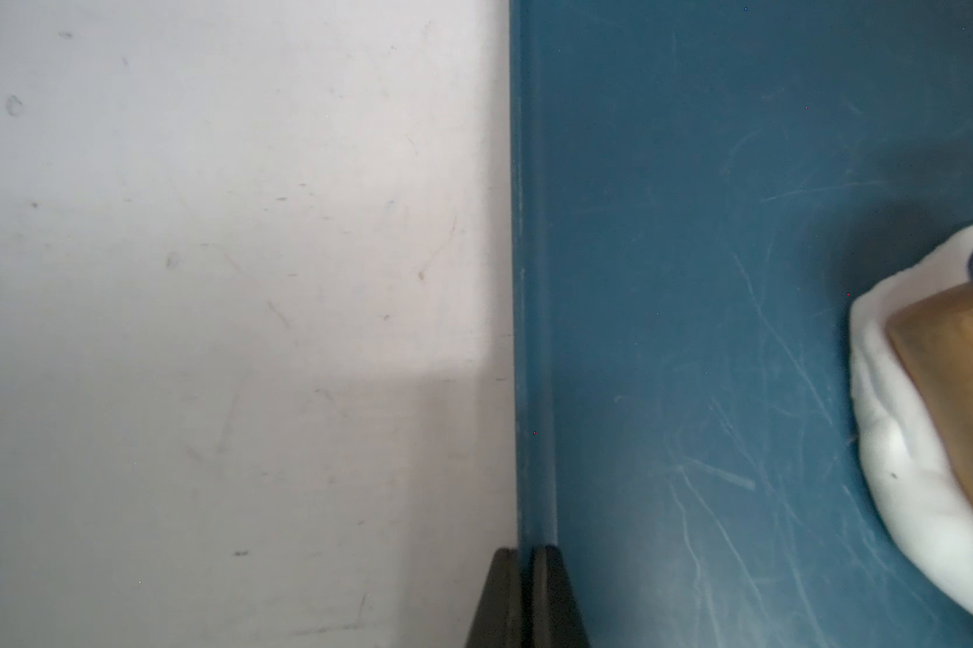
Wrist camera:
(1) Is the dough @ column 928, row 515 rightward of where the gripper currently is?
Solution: yes
